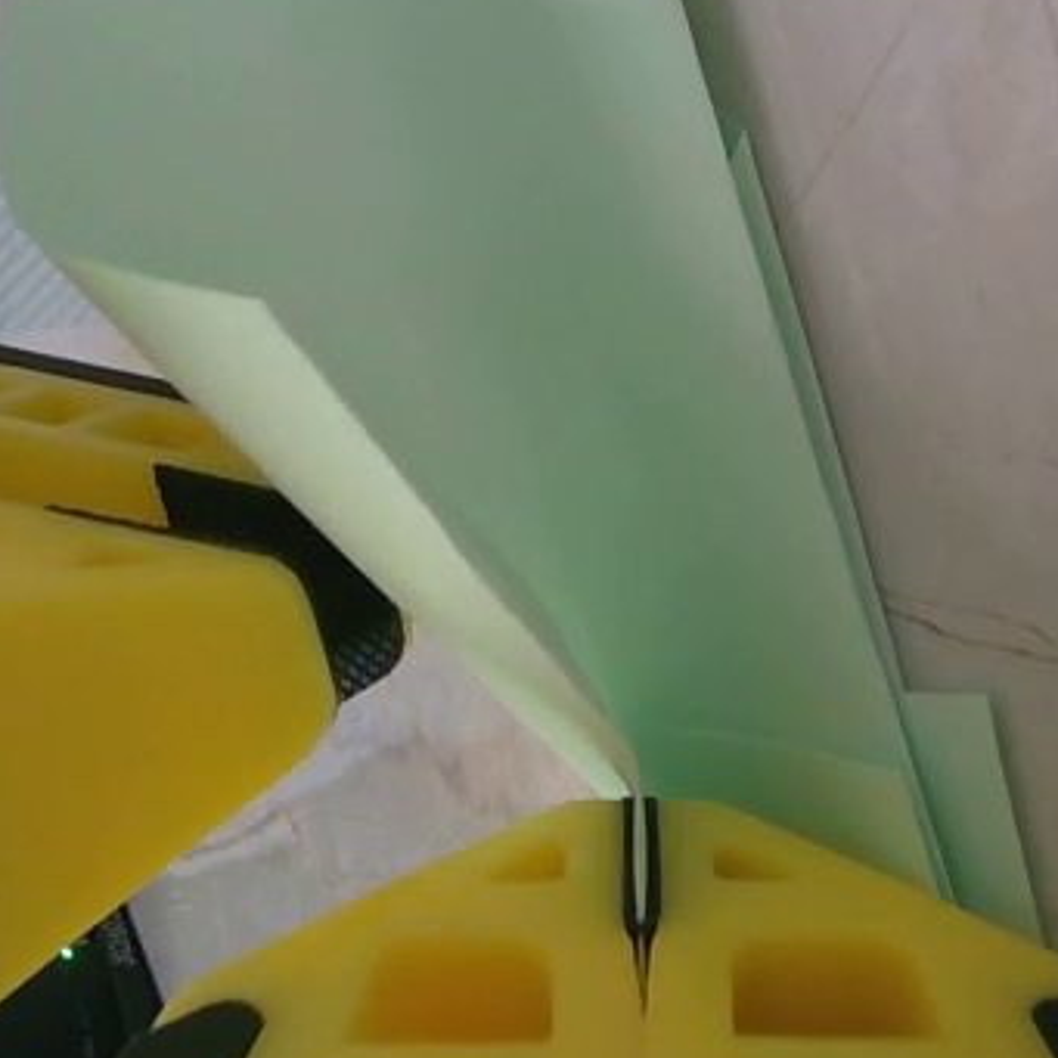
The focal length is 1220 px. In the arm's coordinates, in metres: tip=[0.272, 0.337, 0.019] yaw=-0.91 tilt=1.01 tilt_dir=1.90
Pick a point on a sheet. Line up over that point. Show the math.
Sheet: at (488, 280)
Spot straight below the gripper: (738, 831)
Offset right in the picture ≈ -0.022 m
Offset up in the picture ≈ 0.043 m
Picture right, in the arm's axes = (cos(yaw), sin(yaw)) = (cos(-0.91), sin(-0.91)) = (0.614, -0.790)
Picture up, in the arm's axes = (-sin(yaw), cos(yaw)) = (0.790, 0.614)
Move = offset right · picture right + offset up · picture up = -0.022 · (0.614, -0.790) + 0.043 · (0.790, 0.614) = (0.020, 0.044) m
Target = tip + move = (0.272, 0.337) + (0.020, 0.044) = (0.292, 0.381) m
Distance to move = √(0.020² + 0.044²) = 0.048 m
Lined up already (within 0.02 m)? 0.048 ≥ 0.02, so no
